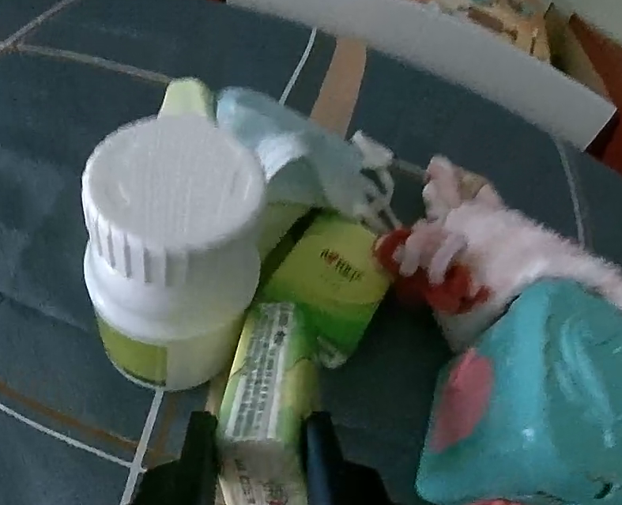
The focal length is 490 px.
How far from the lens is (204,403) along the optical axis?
187mm

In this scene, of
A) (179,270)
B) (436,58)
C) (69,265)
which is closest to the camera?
(179,270)

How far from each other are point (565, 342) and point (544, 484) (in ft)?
0.156

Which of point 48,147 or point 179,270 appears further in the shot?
point 48,147

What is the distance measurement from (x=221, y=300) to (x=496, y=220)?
5.19 inches

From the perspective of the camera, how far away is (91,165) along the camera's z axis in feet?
0.390

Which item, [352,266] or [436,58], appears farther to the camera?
[436,58]

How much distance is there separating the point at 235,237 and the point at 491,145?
0.296 meters

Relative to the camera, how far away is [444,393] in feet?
0.671

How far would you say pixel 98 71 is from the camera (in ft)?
0.906

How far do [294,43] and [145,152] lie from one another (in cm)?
27.4

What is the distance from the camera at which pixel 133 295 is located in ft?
0.420

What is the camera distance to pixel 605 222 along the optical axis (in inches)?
13.83

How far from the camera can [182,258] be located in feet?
0.372

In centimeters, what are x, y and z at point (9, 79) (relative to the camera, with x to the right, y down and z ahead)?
(-18.5, -11.6, 25.2)

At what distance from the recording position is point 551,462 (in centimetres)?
12.3

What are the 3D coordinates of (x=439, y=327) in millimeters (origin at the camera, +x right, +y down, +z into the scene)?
(66, 37, 241)

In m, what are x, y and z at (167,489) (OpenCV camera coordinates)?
(-0.027, 0.045, 0.082)

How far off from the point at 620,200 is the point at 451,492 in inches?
13.87

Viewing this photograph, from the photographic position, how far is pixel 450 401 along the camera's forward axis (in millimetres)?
193

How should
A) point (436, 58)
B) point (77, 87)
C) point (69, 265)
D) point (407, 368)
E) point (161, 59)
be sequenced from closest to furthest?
point (69, 265), point (407, 368), point (77, 87), point (161, 59), point (436, 58)

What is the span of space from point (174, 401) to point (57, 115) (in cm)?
17.7
